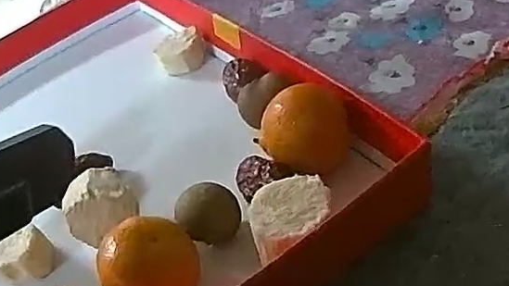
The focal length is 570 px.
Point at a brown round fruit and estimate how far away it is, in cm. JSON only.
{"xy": [209, 210], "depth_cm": 19.7}
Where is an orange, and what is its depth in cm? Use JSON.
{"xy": [146, 256], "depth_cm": 17.4}
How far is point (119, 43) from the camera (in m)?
0.331
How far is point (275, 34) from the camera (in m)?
0.312
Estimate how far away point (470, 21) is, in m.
0.288
